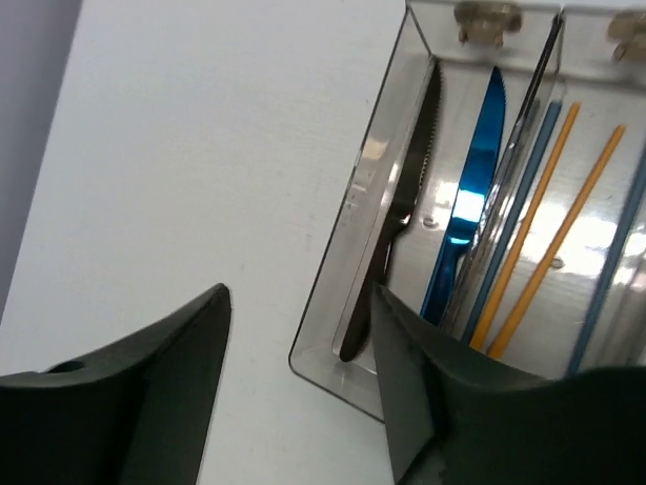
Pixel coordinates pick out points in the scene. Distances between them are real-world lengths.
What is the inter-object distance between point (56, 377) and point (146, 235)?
1.168ft

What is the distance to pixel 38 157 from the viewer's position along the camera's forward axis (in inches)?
19.90

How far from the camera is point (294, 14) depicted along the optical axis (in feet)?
1.11

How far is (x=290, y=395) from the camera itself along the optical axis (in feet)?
1.03

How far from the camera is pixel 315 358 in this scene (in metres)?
0.31

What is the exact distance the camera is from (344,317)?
0.30 metres

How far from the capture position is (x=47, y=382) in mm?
60

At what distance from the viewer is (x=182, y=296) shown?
1.215 ft

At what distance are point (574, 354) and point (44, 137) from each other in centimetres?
59.2

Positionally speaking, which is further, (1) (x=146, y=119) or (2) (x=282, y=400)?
(1) (x=146, y=119)

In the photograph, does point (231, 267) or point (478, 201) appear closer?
point (478, 201)

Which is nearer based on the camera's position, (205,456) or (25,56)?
(205,456)

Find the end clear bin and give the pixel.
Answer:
[372,160]

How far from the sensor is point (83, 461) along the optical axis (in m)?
0.06

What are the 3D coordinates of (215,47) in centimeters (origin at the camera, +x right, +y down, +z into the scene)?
(-9.8, -17.7, 37.4)

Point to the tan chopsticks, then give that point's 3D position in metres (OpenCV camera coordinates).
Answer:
(550, 253), at (0.135, 0.006, 0.244)

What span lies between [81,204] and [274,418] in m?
0.32

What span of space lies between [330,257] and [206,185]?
155 mm

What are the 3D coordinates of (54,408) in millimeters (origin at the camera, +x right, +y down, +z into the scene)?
(-33, 20, 49)
